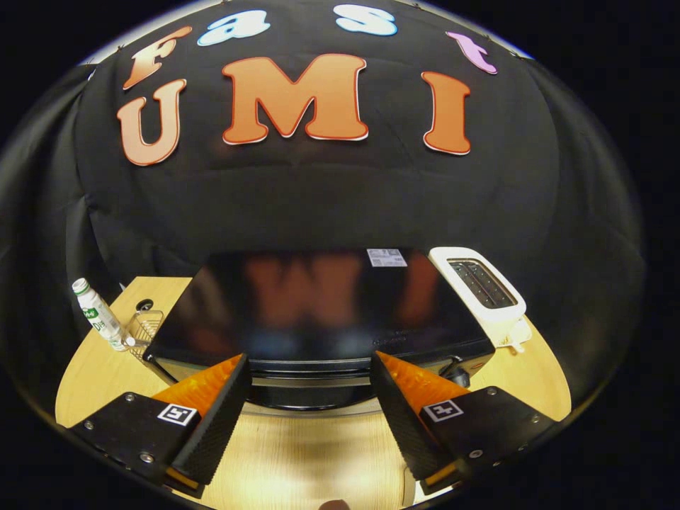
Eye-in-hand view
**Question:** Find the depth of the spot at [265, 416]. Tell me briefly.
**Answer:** From where the picture was taken, the spot at [265, 416] is about 23.6 cm away.

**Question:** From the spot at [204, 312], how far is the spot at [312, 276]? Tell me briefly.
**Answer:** The distance from the spot at [204, 312] to the spot at [312, 276] is 12.4 cm.

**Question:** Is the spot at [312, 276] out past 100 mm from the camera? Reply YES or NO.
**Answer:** YES

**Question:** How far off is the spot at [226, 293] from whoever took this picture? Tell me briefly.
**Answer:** The estimated depth of the spot at [226, 293] from the camera is 21.9 cm.

